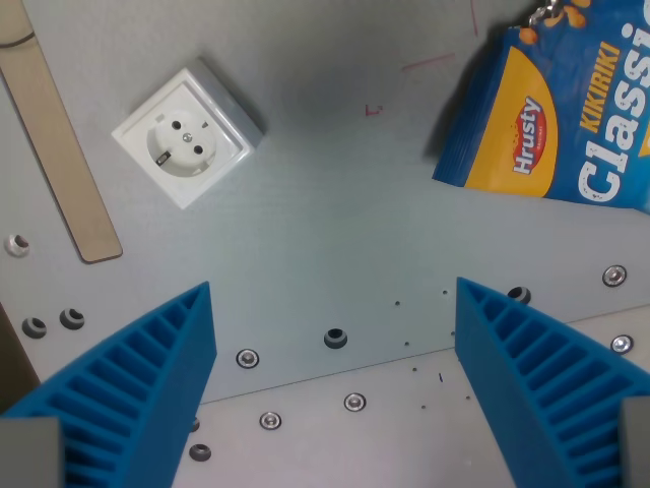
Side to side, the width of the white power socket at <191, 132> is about 7.0 centimetres.
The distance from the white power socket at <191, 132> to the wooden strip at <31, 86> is 11.5 centimetres.
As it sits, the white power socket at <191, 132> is 5.2 centimetres tall.
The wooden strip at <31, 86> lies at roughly 39.9 centimetres from the camera.
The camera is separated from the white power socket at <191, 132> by 37.4 centimetres.
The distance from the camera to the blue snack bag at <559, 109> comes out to 37.5 centimetres.
